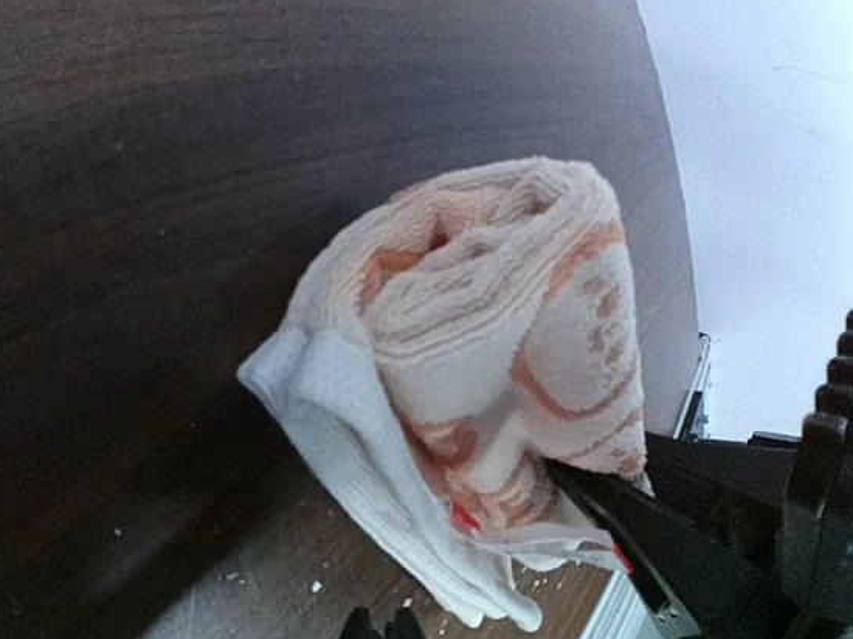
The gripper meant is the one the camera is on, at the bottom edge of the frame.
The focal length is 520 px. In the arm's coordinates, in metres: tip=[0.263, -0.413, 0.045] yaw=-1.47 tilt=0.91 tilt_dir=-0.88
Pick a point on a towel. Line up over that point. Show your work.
Towel: pixel (453, 348)
Where the gripper would land: (272, 579)
Error right in the picture ≈ 0.016 m
Error up in the picture ≈ 0.056 m
Picture right, in the arm's axes = (cos(yaw), sin(yaw)) = (cos(-1.47), sin(-1.47)) = (0.101, -0.995)
Picture up, in the arm's axes = (-sin(yaw), cos(yaw)) = (0.995, 0.101)
Move = error right × picture right + error up × picture up = 0.016 × (0.101, -0.995) + 0.056 × (0.995, 0.101) = (0.057, -0.010) m
New position = tip + move = (0.263, -0.413) + (0.057, -0.010) = (0.320, -0.423) m
Length of the move = √(0.057² + (-0.010)²) = 0.058 m
Lined up before the move (within 0.02 m)? 0.058 ≥ 0.02, so no
